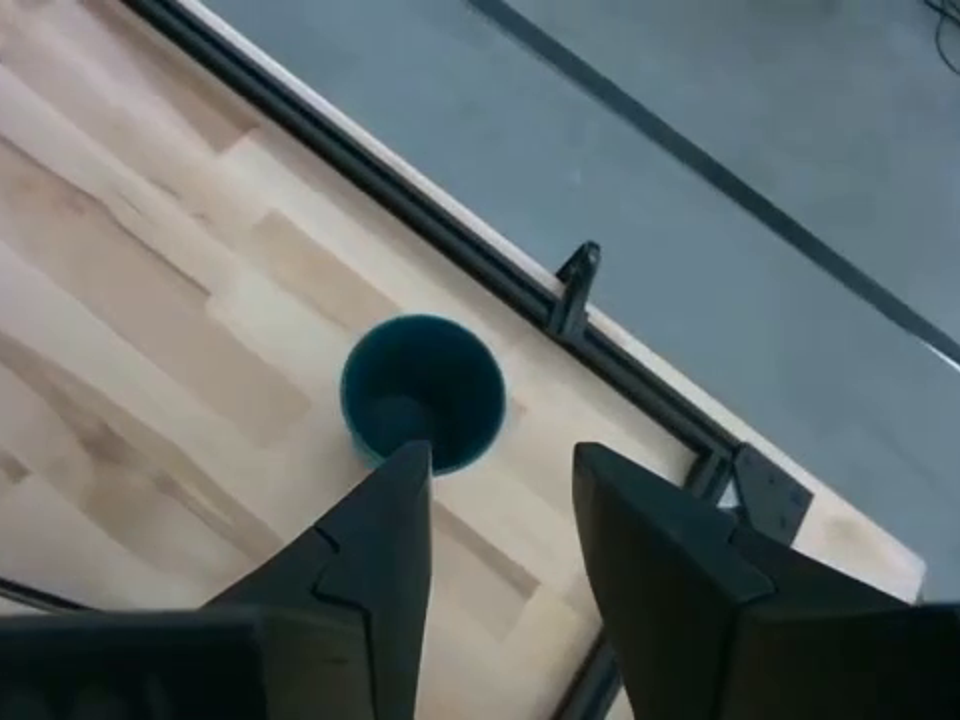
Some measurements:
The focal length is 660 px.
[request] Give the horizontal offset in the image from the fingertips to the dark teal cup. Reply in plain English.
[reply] For the dark teal cup: 32 mm left.
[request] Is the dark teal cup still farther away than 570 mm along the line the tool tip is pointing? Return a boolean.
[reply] false
